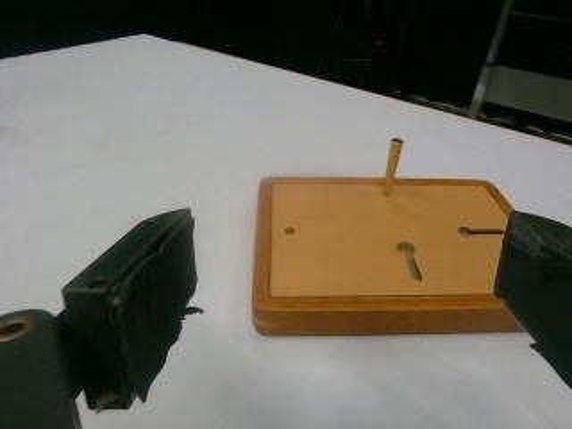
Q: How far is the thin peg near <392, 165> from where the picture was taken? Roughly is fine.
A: approx. 25 centimeters
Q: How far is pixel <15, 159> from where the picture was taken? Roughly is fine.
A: approx. 33 centimeters
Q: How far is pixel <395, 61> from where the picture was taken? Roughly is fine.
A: approx. 185 centimeters
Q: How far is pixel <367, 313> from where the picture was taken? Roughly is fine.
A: approx. 19 centimeters
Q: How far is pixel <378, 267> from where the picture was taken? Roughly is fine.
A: approx. 21 centimeters
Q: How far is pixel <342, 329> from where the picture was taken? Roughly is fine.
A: approx. 19 centimeters
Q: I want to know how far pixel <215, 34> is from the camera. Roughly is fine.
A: approx. 122 centimeters
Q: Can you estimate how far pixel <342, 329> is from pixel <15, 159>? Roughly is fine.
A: approx. 31 centimeters
